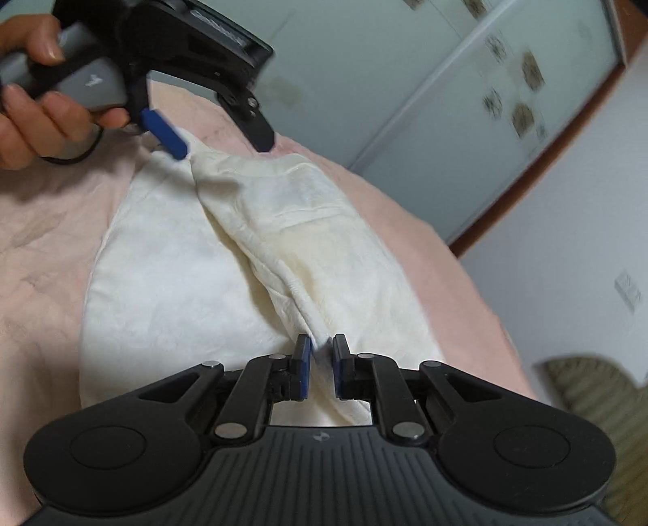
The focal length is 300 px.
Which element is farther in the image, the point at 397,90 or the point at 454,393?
the point at 397,90

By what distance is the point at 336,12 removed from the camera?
21.77 inches

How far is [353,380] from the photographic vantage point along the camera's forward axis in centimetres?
9.3

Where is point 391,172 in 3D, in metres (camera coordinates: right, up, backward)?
(0.245, 0.364, -1.030)

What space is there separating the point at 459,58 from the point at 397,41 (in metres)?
0.234

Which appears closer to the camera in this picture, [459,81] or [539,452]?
[539,452]

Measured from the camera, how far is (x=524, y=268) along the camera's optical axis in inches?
47.77

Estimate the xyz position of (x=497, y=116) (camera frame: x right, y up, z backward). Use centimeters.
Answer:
(69.3, 62.5, -94.1)

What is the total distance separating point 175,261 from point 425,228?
0.573 meters

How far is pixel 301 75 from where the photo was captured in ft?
2.225

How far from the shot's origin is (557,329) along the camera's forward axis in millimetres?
1020

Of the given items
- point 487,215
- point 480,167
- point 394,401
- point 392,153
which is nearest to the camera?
point 394,401

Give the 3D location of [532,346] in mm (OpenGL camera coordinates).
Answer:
(935, -326, -1093)

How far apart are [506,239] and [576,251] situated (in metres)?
0.385

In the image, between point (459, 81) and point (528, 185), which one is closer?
point (459, 81)

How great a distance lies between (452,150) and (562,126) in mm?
767

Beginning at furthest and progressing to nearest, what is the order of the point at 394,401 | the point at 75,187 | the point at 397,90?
the point at 397,90 > the point at 75,187 > the point at 394,401

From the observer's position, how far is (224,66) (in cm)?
13.3

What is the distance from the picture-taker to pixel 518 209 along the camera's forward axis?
4.227 ft

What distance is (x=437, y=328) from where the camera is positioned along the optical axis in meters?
0.337

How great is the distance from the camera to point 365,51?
66.2 cm

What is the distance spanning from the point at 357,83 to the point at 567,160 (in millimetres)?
1207

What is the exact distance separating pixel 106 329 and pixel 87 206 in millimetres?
82
